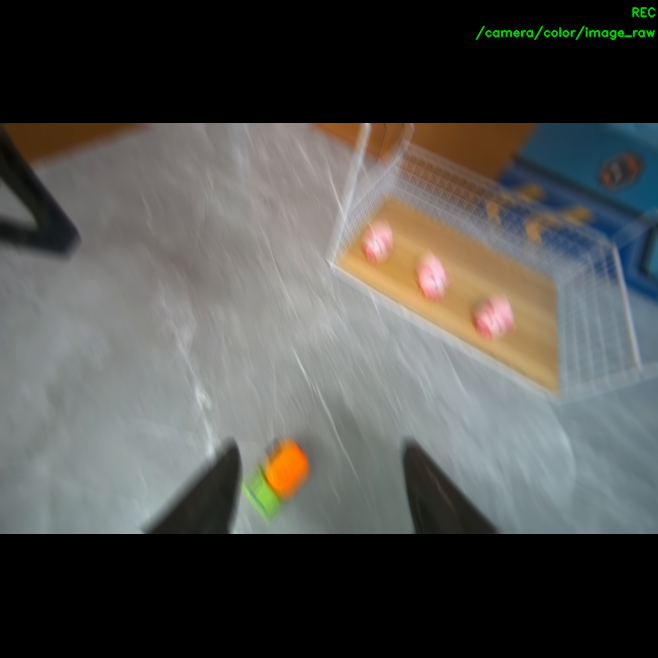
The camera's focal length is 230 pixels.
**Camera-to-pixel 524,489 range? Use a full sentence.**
The range from the camera to pixel 524,489 is 216 mm.

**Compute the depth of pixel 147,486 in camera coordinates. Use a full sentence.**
Pixel 147,486 is at a depth of 176 mm.

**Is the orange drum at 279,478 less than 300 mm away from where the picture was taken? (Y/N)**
Y

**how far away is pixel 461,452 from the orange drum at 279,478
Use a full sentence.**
Measured in 3D, the distance from the orange drum at 279,478 to pixel 461,452 is 176 mm.

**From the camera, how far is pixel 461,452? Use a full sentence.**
Pixel 461,452 appears at a camera distance of 223 mm.

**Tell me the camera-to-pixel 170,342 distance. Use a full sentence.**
Pixel 170,342 is at a depth of 230 mm.

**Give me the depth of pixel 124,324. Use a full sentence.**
In camera coordinates, pixel 124,324 has a depth of 231 mm.

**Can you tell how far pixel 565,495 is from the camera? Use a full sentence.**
The camera is separated from pixel 565,495 by 218 mm.

